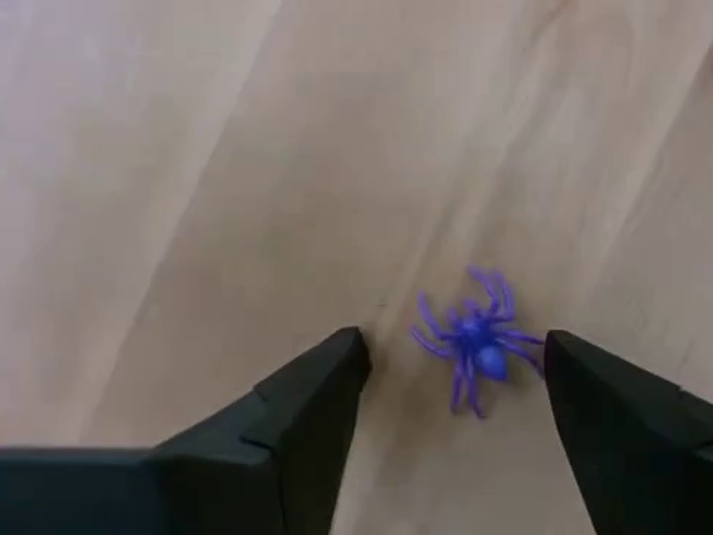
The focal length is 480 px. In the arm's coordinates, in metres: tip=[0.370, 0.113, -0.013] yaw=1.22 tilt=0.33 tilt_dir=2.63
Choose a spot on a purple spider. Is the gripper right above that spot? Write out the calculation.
Purple spider: pixel (474, 341)
Going straight down, the gripper lands at: (458, 355)
Gap right in the image ≈ 0.003 m
Gap up in the image ≈ 0.004 m
Image right, in the arm's axes = (cos(yaw), sin(yaw)) = (cos(1.22), sin(1.22)) = (0.344, 0.939)
Image up, in the arm's axes = (-sin(yaw), cos(yaw)) = (-0.939, 0.344)
Move = gap right × image right + gap up × image up = 0.003 × (0.344, 0.939) + 0.004 × (-0.939, 0.344) = (-0.003, 0.004) m
New position = tip + move = (0.370, 0.113) + (-0.003, 0.004) = (0.367, 0.117) m
Distance to move = √((-0.003)² + 0.004²) = 0.005 m
Lined up (within 0.02 m)? 0.005 < 0.02, so yes
